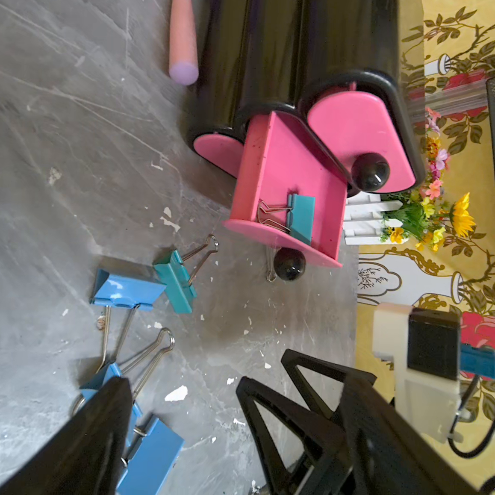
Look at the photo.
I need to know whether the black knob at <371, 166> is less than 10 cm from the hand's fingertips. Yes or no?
no
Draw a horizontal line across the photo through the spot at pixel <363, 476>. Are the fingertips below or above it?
above
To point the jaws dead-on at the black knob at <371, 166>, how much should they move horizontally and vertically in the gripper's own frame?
right 11.4 cm, then up 2.7 cm
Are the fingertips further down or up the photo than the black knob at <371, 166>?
down
